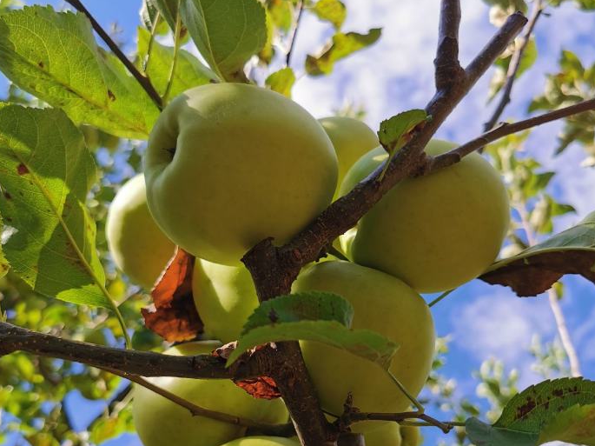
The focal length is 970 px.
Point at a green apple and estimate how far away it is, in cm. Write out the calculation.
Position in the image: (237, 170)
Edge pixels: (146, 185), (333, 154)
Span in pixels = √((333 - 146)² + (185 - 154)²) = 190 px
Physical span ≈ 7.9 cm
Depth = focal length × physical span / span in pixels = 970 × 7.9 / 190 = 40.3 cm
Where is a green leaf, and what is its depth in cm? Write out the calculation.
Position in the image: (312, 327)
Edge pixels: (248, 317), (397, 345)
Span in pixels = √((397 - 248)² + (345 - 317)²) = 152 px
Physical span ≈ 5.0 cm
Depth = focal length × physical span / span in pixels = 970 × 5.0 / 152 = 31.9 cm
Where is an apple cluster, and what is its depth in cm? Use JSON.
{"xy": [384, 280], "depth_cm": 43.4}
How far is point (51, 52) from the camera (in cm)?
43.7
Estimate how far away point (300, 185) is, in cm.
40.3
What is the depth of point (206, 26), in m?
0.423
